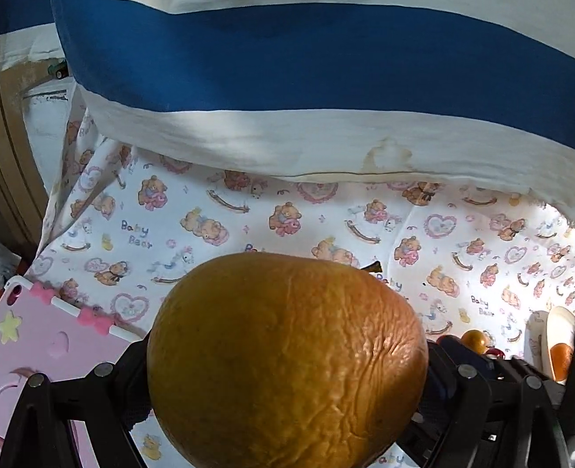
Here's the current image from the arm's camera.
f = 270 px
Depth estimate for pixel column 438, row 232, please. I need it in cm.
The camera is 24.6cm from pixel column 438, row 232.

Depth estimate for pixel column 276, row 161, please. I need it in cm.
The camera is 14.4cm from pixel column 276, row 161.

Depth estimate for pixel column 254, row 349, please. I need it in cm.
The camera is 5.8cm from pixel column 254, row 349.

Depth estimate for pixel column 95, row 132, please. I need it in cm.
The camera is 20.5cm from pixel column 95, row 132.

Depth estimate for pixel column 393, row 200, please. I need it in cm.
The camera is 23.3cm from pixel column 393, row 200.

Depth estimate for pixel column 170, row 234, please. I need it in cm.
The camera is 25.1cm from pixel column 170, row 234.

